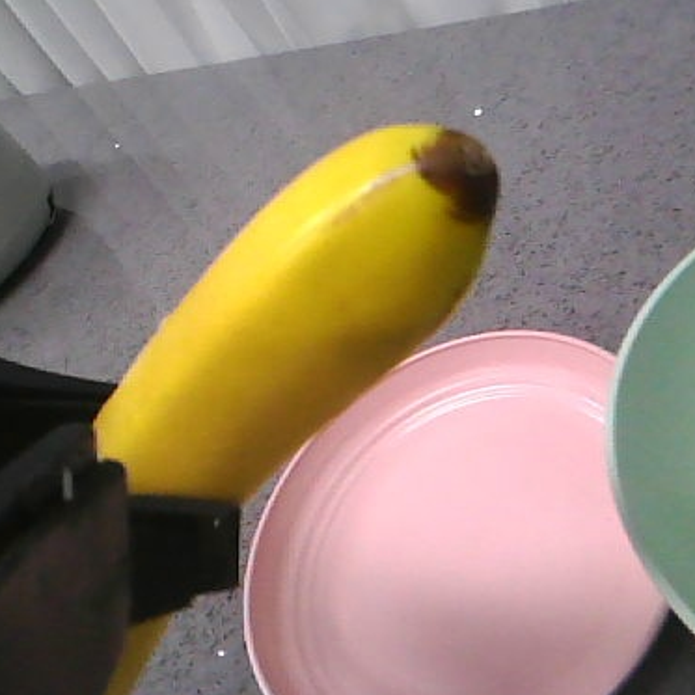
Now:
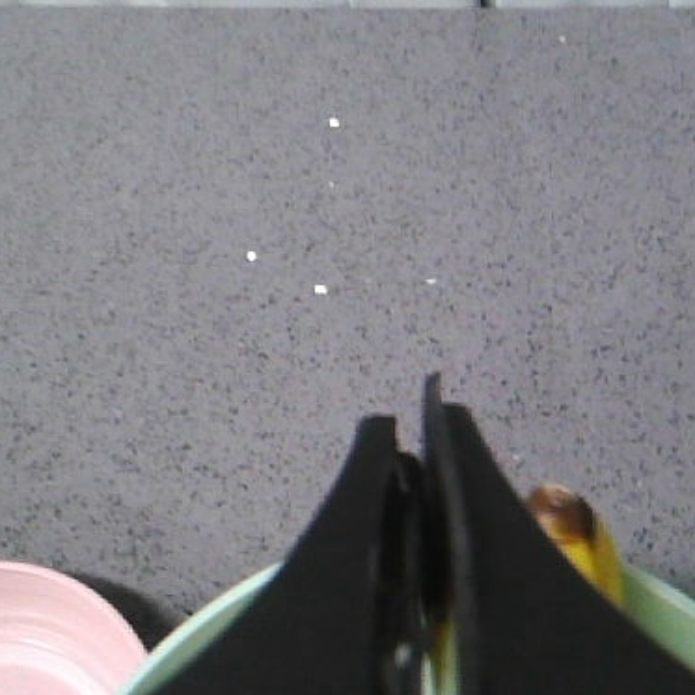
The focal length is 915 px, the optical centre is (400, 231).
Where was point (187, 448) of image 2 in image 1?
[623, 273]
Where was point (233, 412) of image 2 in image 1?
[658, 247]
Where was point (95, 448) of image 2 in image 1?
[545, 282]
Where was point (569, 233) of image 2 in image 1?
out of view
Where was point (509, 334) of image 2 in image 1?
out of view
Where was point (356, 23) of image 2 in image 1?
out of view
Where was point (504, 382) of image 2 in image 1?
out of view
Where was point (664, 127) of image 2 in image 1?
out of view
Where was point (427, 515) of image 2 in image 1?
on the gripper
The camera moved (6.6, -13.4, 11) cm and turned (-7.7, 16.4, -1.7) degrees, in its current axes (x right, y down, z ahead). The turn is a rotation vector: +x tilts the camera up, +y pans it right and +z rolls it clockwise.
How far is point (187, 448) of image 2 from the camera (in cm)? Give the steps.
In image 1: (623, 273)
Lens distortion: small
With the camera's turn undone = (623, 273) rotated by (7.7, -16.4, 1.7) degrees = (357, 152)
Disparity in y = 152 - 448 = -296 px
Pixels from centre = 152 - 231 = -79 px
Depth = (focal length * move down - pixels from centre * move ahead) / disparity = (915 * (-13.4) - (-79) * 11) / (-296) = (-12261 - (-869)) / (-296) = -11392 / (-296) = 38.5 cm
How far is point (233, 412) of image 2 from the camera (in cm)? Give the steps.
In image 1: (658, 247)
Lens distortion: small
With the camera's turn undone = (658, 247) rotated by (7.7, -16.4, 1.7) degrees = (391, 128)
Disparity in y = 128 - 412 = -284 px
Pixels from centre = 128 - 231 = -103 px
Depth = (focal length * move down - pixels from centre * move ahead) / disparity = (915 * (-13.4) - (-103) * 11) / (-284) = (-12261 - (-1133)) / (-284) = -11128 / (-284) = 39.2 cm
